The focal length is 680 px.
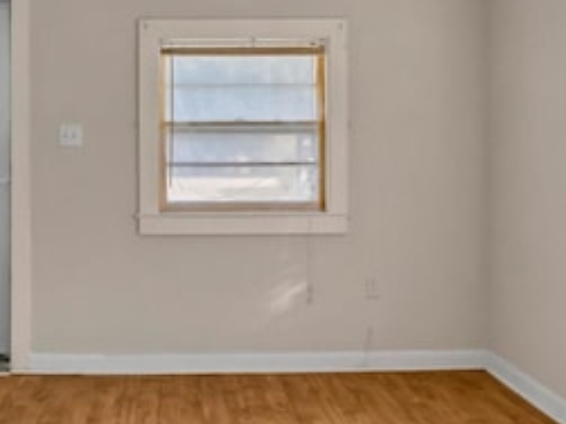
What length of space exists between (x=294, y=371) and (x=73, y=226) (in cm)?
144

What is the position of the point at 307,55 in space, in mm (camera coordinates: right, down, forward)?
(120, -877, 3770)

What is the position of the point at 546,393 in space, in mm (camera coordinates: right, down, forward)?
(1186, 826, 3424)

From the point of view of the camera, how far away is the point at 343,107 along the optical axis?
3.74 meters

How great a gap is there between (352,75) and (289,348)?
5.05ft

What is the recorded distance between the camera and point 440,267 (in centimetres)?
396

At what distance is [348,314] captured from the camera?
3.87 meters

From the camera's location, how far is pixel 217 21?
3608mm

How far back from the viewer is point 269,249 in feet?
12.4

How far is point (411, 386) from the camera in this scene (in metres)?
3.68

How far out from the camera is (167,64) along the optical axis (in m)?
3.65

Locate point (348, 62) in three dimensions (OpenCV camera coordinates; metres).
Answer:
(0.34, -0.83, 3.76)

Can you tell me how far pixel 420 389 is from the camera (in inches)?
144

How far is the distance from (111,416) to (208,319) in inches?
32.7

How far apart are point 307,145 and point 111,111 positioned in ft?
3.62

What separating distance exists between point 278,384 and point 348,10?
2046mm

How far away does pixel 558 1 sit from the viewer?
3.24m

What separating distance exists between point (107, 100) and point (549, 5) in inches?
87.3
